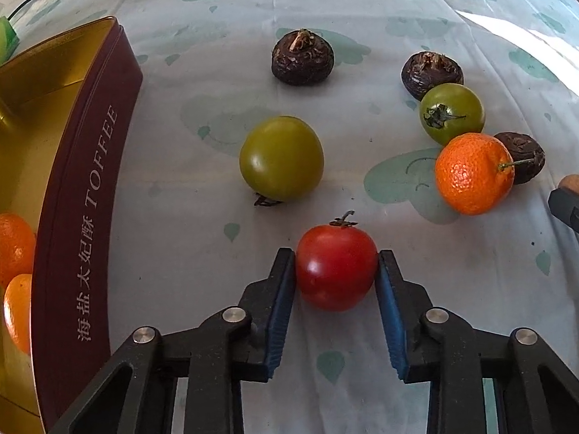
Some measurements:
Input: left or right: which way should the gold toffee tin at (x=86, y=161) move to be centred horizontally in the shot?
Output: right
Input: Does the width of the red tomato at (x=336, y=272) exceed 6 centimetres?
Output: no
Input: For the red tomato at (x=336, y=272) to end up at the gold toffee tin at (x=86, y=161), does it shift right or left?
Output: left
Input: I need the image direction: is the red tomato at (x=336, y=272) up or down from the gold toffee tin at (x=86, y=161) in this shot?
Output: down
